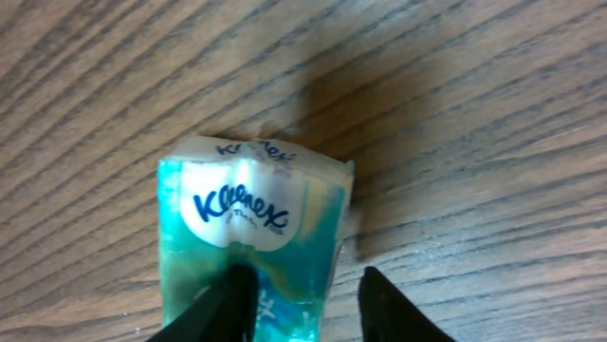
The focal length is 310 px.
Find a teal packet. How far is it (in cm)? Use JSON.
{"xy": [253, 195], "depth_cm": 8.1}
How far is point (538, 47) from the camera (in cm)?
7.7
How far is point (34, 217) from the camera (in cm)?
11.9
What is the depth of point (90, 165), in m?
0.108
